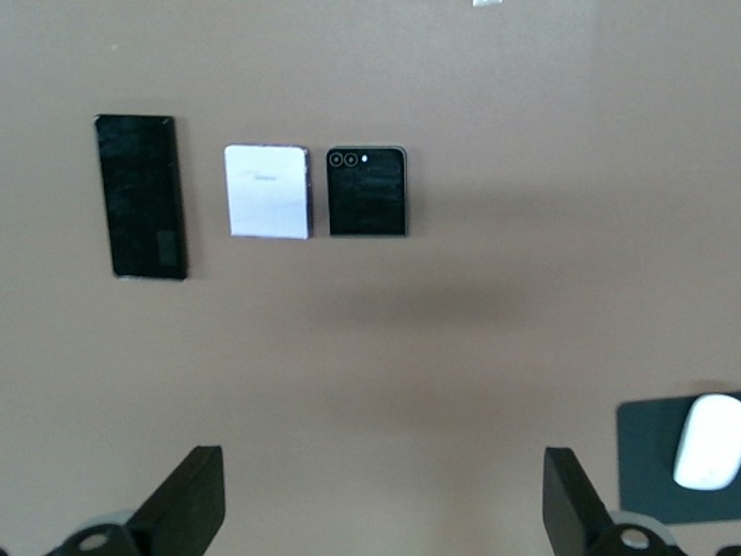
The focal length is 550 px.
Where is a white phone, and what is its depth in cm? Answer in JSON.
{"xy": [267, 190], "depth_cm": 49.9}
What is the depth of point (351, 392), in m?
0.574
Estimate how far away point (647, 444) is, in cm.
57.2
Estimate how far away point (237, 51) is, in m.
0.477
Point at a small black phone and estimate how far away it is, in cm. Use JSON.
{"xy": [368, 190], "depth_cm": 50.7}
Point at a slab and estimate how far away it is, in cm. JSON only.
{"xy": [141, 197], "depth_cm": 51.2}
